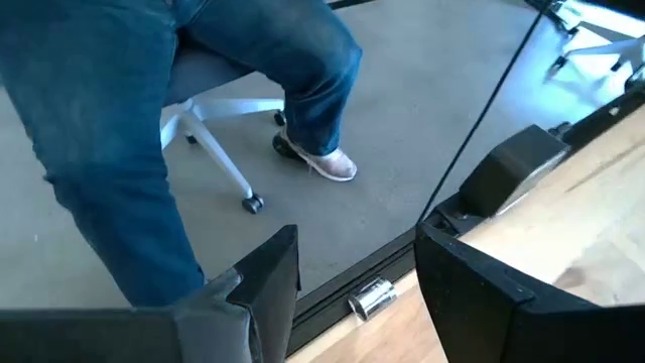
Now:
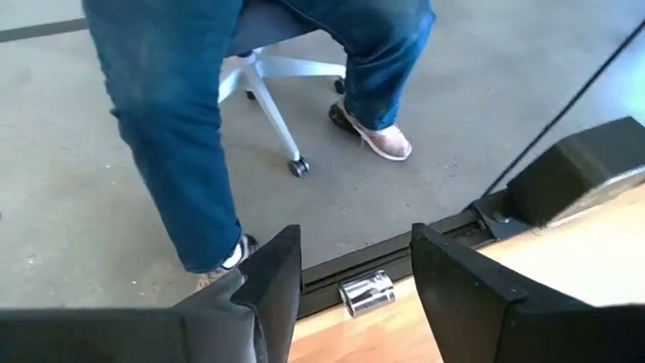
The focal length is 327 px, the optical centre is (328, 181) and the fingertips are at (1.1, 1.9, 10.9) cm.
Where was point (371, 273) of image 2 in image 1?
[371, 281]
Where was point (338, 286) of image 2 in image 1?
[346, 298]
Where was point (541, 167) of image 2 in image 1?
[484, 172]
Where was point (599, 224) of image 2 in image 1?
[530, 208]
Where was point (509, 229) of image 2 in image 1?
[468, 223]
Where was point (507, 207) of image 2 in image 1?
[463, 206]
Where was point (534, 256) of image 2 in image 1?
[491, 242]
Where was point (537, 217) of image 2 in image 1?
[487, 209]
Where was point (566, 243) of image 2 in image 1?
[511, 228]
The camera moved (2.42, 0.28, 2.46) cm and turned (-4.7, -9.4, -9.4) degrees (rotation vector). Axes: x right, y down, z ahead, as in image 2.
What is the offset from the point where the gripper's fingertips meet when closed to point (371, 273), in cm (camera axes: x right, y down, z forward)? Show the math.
Same point in image 1: (371, 281)
Lens distortion: small
With the camera's turn undone = (371, 281) rotated by (4.7, 9.4, 9.4) degrees = (410, 265)
Shift in x = 410 - 371 = 39 px
Pixels from centre = 410 - 328 = 82 px
Depth = (focal length * move right - pixels from centre * move ahead) / shift = (327 * 2.42 - 82 * 2.46) / 39 = (791.34 - 201.72) / 39 = 589.62 / 39 = 15.1 cm
Right of the camera = (x - centre x) * depth / focal length = (371 - 328) * 15.1 / 327 = 2.0 cm
Down from the camera = (y - centre y) * depth / focal length = (273 - 181) * 15.1 / 327 = 4.2 cm
Offset = (right, down, depth) - fingertips = (2.0, 4.2, 15.1) - (1.1, 1.9, 10.9) = (0.9, 2.3, 4.2) cm
Is that point where the fingertips would close? no
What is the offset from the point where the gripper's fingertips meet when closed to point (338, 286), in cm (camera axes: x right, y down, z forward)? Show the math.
Same point in image 1: (346, 298)
Lens distortion: small
With the camera's turn undone = (346, 298) rotated by (4.7, 9.4, 9.4) degrees = (382, 276)
Shift in x = 382 - 338 = 44 px
Pixels from centre = 382 - 328 = 54 px
Depth = (focal length * move right - pixels from centre * move ahead) / shift = (327 * 2.42 - 54 * 2.46) / 44 = (791.34 - 132.84) / 44 = 658.5 / 44 = 15.0 cm
Right of the camera = (x - centre x) * depth / focal length = (338 - 328) * 15.0 / 327 = 0.5 cm
Down from the camera = (y - centre y) * depth / focal length = (286 - 181) * 15.0 / 327 = 4.8 cm
Offset = (right, down, depth) - fingertips = (0.5, 4.8, 15.0) - (1.1, 1.9, 10.9) = (-0.6, 2.9, 4.1) cm
Is that point where the fingertips would close? no
